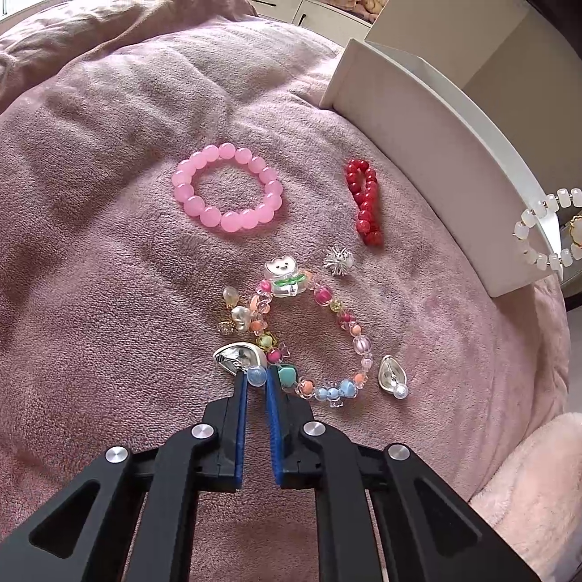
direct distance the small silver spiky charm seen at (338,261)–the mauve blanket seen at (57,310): 16 cm.
